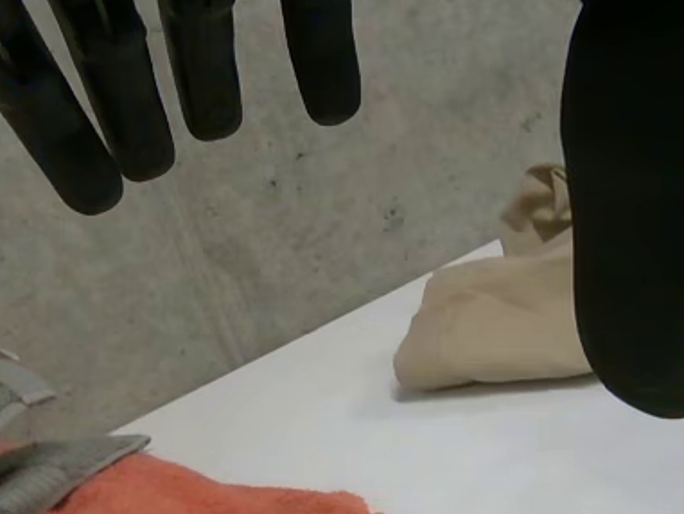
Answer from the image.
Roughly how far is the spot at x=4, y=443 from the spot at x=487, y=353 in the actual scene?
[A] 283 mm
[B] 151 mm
A

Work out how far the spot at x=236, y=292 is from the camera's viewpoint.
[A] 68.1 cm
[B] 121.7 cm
A

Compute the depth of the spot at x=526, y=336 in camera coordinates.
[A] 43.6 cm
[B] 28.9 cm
A

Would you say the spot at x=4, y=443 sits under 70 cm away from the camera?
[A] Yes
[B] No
A

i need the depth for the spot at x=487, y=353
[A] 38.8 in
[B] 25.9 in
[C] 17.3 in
C

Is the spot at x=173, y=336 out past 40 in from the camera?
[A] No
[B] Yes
A

